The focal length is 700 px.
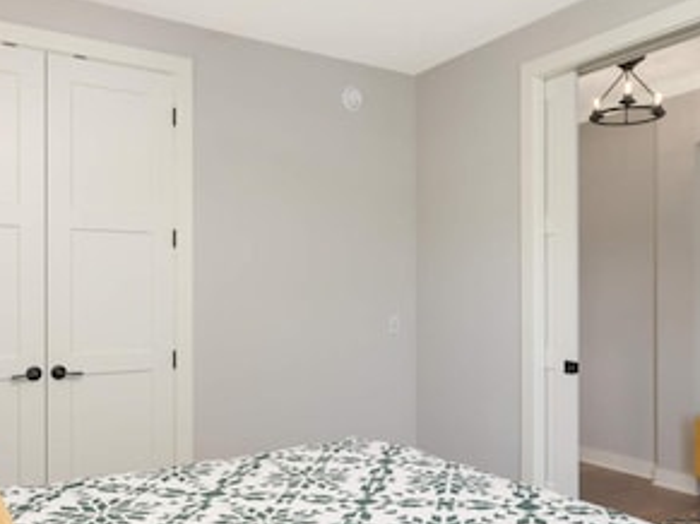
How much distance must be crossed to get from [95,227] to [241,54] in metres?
1.26

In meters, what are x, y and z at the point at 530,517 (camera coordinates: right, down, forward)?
(0.47, 0.67, 1.77)

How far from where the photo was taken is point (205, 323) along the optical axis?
3.69 m

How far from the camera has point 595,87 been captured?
4799mm

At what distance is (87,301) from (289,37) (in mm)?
1782

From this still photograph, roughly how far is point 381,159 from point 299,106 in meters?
0.63

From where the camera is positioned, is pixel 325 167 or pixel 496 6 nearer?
pixel 496 6

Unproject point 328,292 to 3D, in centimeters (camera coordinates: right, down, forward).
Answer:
(-12, 19, 413)

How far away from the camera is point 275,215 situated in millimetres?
3955

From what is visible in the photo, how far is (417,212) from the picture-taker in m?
4.47

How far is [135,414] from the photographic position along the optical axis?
346 centimetres

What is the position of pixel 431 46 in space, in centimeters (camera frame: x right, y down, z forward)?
(47, -122, 404)

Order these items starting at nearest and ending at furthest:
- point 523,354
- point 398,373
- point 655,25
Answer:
point 655,25
point 523,354
point 398,373

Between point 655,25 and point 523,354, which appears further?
point 523,354

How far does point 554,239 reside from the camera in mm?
3634

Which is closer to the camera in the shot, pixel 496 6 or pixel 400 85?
pixel 496 6

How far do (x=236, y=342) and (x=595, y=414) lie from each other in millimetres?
3092

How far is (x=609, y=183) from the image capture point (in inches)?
210

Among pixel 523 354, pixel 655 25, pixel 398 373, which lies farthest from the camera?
pixel 398 373

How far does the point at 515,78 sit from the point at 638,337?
7.79 feet

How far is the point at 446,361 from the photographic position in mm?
4202

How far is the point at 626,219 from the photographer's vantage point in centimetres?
520

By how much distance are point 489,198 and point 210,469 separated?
2281 millimetres
